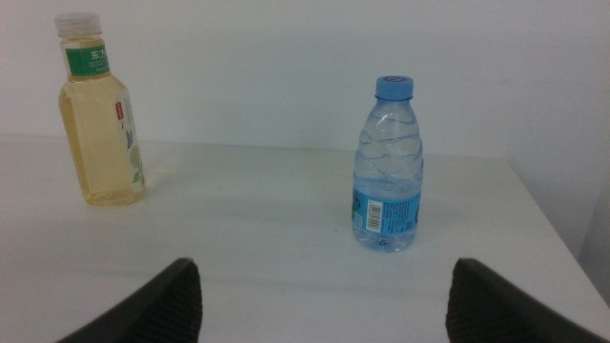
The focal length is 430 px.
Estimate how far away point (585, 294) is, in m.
0.358
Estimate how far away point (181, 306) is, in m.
0.103
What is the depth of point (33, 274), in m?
0.389
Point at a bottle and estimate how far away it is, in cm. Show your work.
Location: (388, 166)
Edges: (384, 251), (393, 77)
Size in pixels = √((393 - 384)² + (251 - 77)²) = 174 px
Real size ≈ 16.3 cm
Distance = focal length · real size / size in pixels = 430 · 16.3 / 174 = 40.3 cm
